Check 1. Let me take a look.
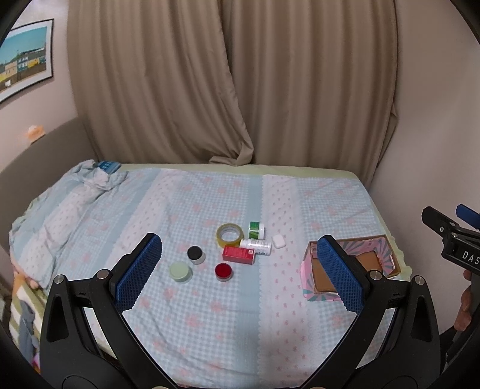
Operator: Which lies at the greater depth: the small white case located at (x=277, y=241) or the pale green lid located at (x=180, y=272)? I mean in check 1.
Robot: the small white case
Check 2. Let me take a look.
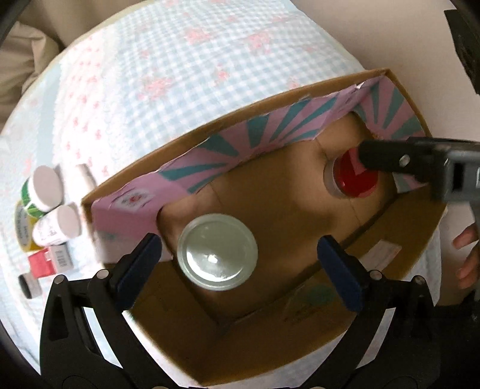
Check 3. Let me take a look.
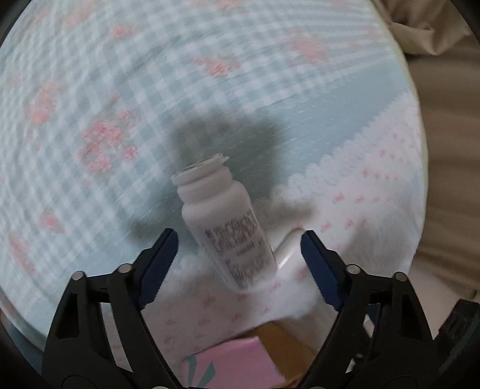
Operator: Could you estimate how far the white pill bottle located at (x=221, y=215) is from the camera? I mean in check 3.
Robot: roughly 4.1 inches
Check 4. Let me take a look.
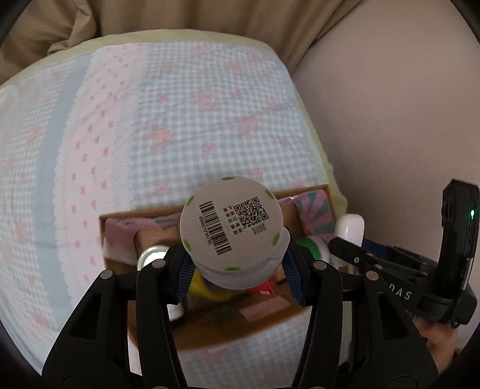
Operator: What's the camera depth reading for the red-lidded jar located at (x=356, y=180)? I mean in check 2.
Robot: roughly 5.5 inches
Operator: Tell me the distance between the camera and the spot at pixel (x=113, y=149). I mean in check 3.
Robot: roughly 4.5 inches
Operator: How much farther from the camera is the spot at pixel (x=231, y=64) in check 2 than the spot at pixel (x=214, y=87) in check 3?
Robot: 3.5 inches
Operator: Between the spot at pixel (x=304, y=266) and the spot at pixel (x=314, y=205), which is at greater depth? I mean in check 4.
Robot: the spot at pixel (x=314, y=205)
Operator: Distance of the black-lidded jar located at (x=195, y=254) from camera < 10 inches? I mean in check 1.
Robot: no
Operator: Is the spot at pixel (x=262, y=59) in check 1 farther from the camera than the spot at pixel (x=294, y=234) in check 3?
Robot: yes
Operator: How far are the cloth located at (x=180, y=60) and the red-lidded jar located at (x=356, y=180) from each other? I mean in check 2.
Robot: roughly 10.9 inches
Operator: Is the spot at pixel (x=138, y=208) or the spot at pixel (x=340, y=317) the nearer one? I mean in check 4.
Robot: the spot at pixel (x=340, y=317)
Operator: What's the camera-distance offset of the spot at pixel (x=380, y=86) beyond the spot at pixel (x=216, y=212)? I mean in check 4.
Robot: roughly 9.5 inches
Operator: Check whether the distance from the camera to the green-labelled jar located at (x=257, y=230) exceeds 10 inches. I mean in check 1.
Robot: yes
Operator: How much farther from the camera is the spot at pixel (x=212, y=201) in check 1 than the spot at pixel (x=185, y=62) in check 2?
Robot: 24.5 inches
